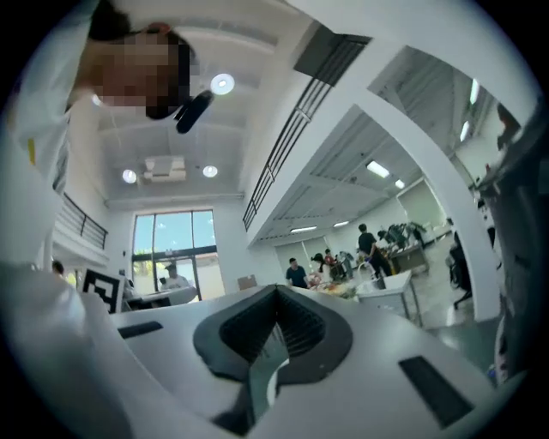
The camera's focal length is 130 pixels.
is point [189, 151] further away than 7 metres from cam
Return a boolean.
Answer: false
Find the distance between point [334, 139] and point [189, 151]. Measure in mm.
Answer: 4900
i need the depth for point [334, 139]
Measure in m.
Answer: 1.467
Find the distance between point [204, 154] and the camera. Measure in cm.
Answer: 425.5
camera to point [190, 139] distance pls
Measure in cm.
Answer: 358.1
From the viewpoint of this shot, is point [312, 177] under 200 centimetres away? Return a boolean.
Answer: false
